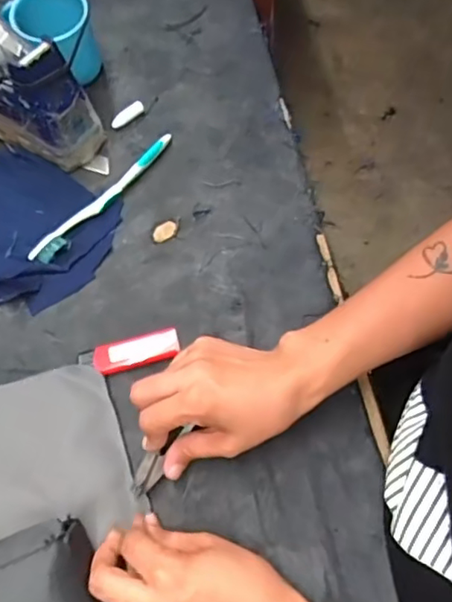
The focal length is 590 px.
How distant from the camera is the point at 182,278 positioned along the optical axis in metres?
0.513

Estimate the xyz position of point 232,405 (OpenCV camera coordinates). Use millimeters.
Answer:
(5, 67, 385)

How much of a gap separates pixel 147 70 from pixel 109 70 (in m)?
0.042

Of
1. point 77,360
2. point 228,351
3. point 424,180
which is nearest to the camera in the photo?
point 228,351

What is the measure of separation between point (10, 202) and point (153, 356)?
0.209 meters

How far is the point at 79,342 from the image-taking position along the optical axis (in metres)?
0.491

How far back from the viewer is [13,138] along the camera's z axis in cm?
56.4

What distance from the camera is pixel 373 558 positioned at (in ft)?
1.351

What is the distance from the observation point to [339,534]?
1.378 feet

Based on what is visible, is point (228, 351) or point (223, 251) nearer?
point (228, 351)

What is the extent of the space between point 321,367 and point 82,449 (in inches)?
7.24

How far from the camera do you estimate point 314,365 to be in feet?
1.314

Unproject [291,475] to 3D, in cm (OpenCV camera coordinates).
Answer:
(4.9, 12.7, 44.1)

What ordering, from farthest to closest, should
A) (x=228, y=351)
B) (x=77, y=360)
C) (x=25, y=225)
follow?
(x=25, y=225)
(x=77, y=360)
(x=228, y=351)

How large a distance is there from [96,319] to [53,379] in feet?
0.204

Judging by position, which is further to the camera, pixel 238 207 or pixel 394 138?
pixel 394 138

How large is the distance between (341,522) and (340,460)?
4.2 cm

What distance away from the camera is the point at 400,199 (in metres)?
1.513

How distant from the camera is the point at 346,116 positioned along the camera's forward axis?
64.38 inches

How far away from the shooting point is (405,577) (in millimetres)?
352

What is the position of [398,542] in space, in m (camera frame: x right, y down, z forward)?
(0.100, 0.139, 0.349)

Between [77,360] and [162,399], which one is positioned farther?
[77,360]

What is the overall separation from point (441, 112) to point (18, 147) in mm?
1447
